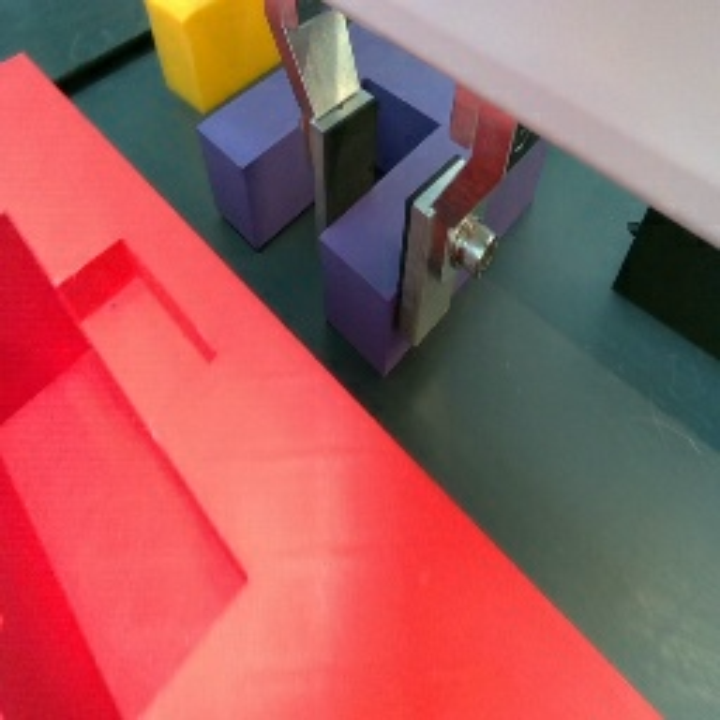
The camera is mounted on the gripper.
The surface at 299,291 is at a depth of 17.2 centimetres.
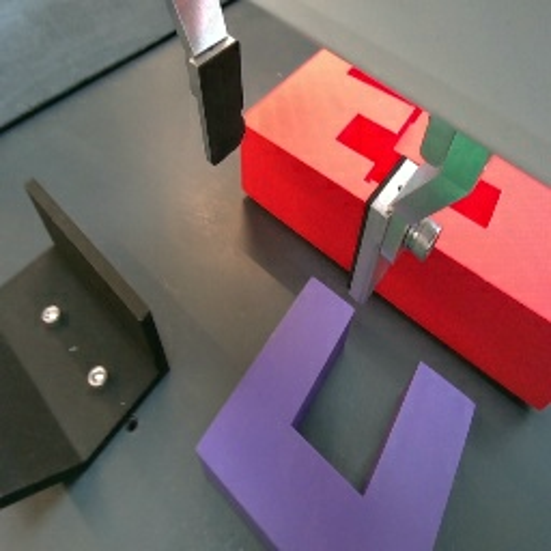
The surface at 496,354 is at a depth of 19.2 centimetres.
